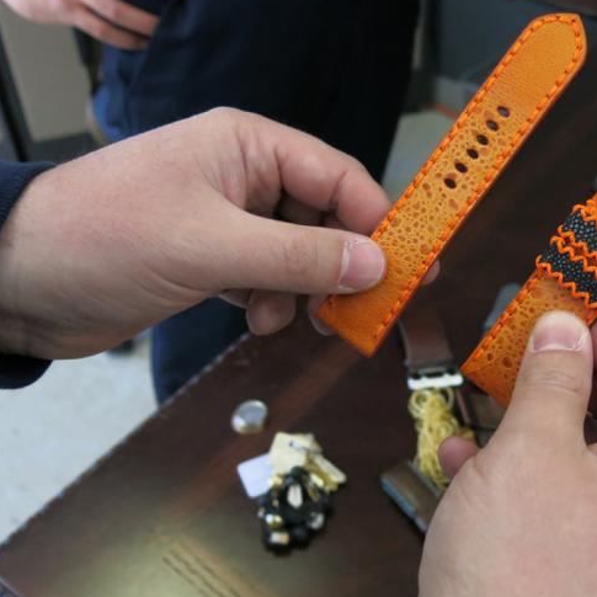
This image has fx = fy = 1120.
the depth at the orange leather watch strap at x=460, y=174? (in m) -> 0.337 metres from the camera.
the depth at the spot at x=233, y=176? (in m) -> 0.350 metres from the camera.
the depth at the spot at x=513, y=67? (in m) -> 0.332 metres from the camera.
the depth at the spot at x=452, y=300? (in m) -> 0.436 metres from the camera.
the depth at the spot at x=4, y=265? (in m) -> 0.327 metres from the camera.
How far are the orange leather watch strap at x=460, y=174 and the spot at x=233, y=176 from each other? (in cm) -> About 7.2 centimetres, straight-line.
